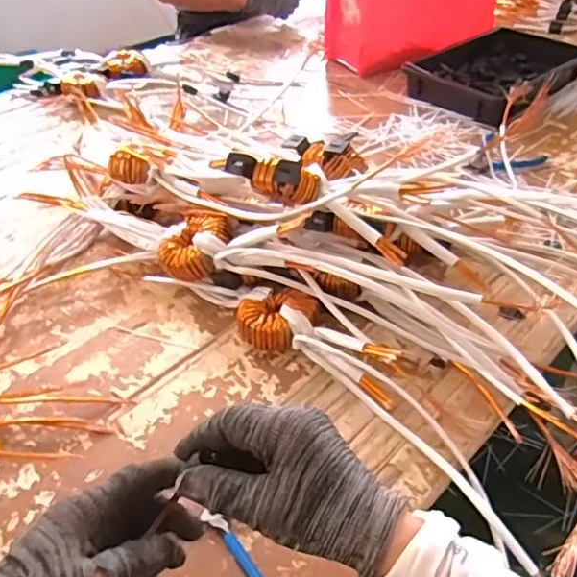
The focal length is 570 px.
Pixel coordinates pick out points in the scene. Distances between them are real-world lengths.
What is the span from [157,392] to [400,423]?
266mm

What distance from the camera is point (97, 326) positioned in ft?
2.36

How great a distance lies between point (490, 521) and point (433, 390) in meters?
0.16

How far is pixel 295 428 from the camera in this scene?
1.045 feet

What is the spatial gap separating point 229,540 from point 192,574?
0.129 ft

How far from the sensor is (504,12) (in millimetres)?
1533

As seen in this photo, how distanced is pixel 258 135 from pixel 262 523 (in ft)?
2.85

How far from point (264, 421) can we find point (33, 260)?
0.56 m

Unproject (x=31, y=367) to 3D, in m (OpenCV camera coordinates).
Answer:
(-0.293, 0.090, 0.677)

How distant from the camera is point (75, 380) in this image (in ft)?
2.15

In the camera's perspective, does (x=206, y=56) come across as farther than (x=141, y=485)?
Yes

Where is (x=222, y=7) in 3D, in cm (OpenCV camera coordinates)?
(-17.2, -73.9, 151.7)

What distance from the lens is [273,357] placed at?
662 mm

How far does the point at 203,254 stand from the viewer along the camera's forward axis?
0.69m

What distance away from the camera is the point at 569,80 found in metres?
1.18

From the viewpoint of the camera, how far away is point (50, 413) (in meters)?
0.63

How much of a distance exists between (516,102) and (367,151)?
27.7 cm

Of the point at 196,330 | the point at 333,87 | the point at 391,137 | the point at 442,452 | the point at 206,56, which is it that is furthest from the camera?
the point at 206,56

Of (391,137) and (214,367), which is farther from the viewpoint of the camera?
(391,137)

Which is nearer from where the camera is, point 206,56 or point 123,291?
point 123,291

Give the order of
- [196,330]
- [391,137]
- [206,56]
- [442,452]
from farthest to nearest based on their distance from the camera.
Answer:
[206,56] > [391,137] > [196,330] > [442,452]

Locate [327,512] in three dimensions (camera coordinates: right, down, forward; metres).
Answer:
(0.021, 0.119, 0.303)

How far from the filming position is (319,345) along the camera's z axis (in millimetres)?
631
